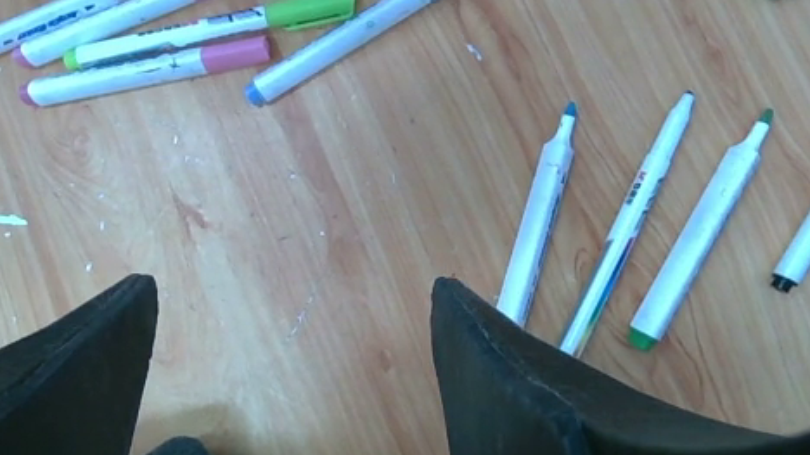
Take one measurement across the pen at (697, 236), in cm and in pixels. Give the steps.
True size ≈ 11.3 cm
Opposite edges: (637, 346), (769, 109)
Size in the image = √((769 - 637)² + (346 - 109)²) = 271 px
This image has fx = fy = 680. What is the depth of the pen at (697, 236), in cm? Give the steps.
Depth = focal length × true size / size in the image = 680 × 11.3 / 271 = 28.4 cm
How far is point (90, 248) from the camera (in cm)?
32.4
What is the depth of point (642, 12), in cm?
28.8
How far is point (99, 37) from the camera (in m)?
0.319
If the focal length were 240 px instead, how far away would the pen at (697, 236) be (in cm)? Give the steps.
Depth = focal length × true size / size in the image = 240 × 11.3 / 271 = 10.0 cm
